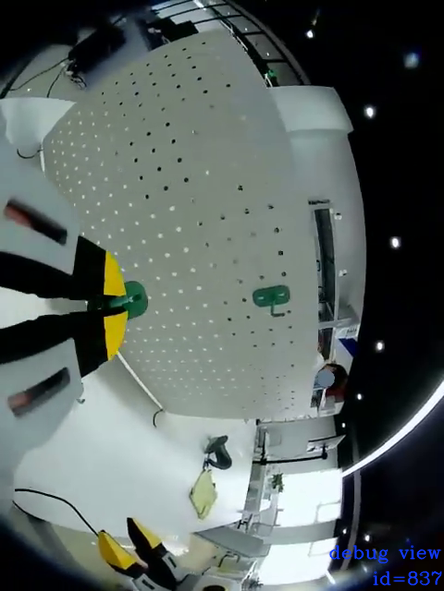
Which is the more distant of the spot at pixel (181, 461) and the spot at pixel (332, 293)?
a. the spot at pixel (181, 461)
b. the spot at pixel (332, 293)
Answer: b. the spot at pixel (332, 293)
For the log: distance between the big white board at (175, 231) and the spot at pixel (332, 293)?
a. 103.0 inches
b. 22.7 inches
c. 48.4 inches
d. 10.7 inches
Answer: a. 103.0 inches
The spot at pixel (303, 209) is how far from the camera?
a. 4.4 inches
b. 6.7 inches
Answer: b. 6.7 inches
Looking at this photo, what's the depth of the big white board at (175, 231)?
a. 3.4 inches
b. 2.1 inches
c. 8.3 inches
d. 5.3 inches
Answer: c. 8.3 inches
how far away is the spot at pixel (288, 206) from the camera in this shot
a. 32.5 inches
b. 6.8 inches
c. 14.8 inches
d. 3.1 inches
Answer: b. 6.8 inches
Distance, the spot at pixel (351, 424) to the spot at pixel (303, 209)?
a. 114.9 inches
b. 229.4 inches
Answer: b. 229.4 inches
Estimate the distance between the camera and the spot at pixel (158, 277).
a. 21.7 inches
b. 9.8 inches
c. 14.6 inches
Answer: b. 9.8 inches
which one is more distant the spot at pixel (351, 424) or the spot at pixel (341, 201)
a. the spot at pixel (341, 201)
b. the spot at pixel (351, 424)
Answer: b. the spot at pixel (351, 424)
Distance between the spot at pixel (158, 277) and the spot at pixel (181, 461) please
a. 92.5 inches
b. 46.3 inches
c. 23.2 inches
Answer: c. 23.2 inches
